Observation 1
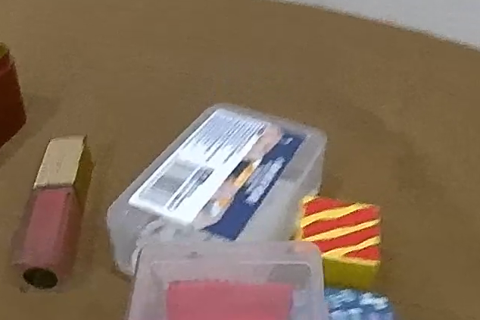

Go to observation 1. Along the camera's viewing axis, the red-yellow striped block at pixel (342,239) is 154 mm out.
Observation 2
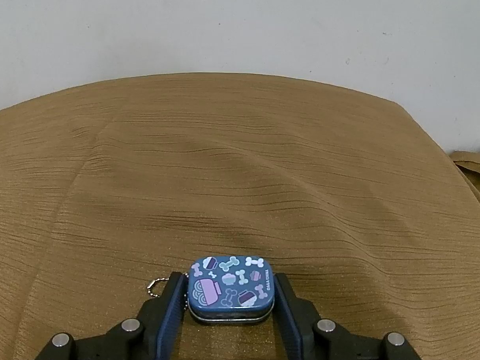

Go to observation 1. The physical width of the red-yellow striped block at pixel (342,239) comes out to 28 mm.
